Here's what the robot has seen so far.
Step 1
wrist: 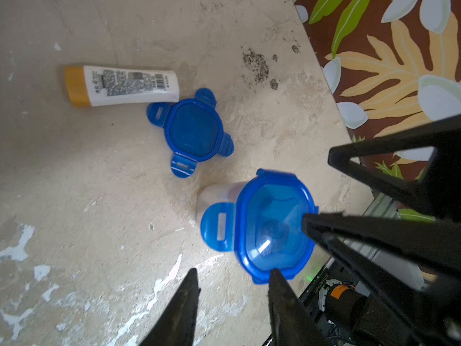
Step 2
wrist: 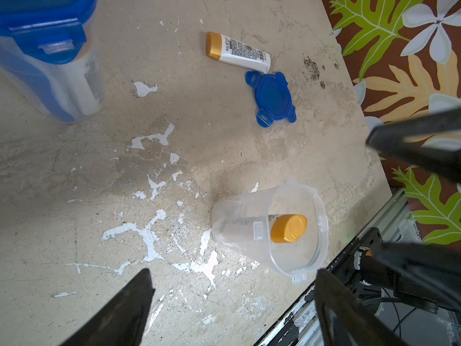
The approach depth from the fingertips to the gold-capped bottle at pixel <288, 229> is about 8.6 cm.
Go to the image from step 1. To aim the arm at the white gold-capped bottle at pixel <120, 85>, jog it 13.1 cm left and 6.9 cm up.
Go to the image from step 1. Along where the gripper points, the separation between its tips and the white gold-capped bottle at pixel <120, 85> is 18.0 cm.
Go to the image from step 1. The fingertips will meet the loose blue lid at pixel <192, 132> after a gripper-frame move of 5.9 cm left, 0.9 cm up and 20.9 cm forward.
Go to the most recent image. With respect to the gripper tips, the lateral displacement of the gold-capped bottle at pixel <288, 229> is 5.4 cm right.
